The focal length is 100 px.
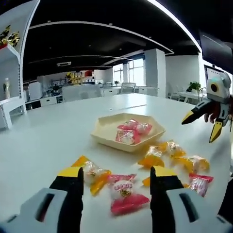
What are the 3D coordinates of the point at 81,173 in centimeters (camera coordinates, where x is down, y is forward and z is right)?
(5.9, 9.1, -3.6)

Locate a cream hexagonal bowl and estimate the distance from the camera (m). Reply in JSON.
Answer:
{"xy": [104, 133], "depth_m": 0.295}

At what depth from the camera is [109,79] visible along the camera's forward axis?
5.904 meters

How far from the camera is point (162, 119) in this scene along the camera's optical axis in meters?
0.407

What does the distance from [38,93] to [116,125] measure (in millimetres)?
2246

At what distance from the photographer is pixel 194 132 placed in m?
0.272

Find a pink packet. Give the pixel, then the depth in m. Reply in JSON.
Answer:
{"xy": [123, 191], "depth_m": 0.104}

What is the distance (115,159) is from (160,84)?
412.1 cm

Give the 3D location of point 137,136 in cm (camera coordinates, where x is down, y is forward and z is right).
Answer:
(4.9, 24.4, 5.2)

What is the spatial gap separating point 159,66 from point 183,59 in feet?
4.276

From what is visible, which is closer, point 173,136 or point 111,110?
point 173,136

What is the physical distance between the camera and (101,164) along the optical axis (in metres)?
0.182

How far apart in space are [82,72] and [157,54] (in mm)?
4283

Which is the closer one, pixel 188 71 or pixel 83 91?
pixel 83 91

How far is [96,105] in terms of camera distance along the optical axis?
2.251ft

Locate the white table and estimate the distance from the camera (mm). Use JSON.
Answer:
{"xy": [31, 145], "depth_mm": 222}

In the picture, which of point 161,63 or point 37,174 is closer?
point 37,174

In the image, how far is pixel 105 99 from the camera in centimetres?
95.8

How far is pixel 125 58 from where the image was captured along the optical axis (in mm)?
4821

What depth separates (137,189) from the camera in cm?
12.5
